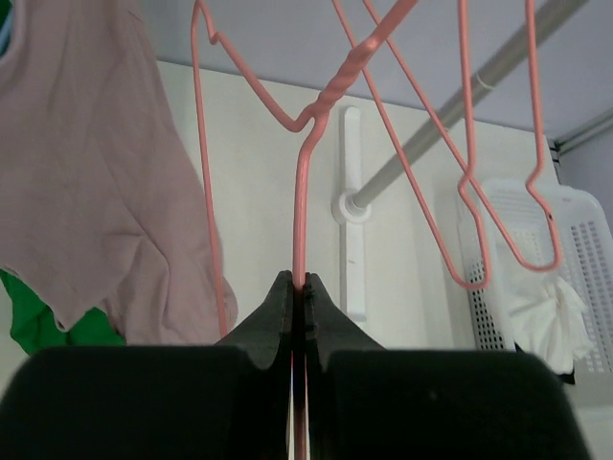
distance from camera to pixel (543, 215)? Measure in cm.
67.2cm
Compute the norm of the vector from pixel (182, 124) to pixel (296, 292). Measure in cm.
50.4cm
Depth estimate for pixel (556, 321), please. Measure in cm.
51.3cm
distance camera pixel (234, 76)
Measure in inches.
24.0in
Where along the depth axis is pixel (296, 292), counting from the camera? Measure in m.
0.120m
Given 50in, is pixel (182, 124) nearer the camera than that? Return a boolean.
true
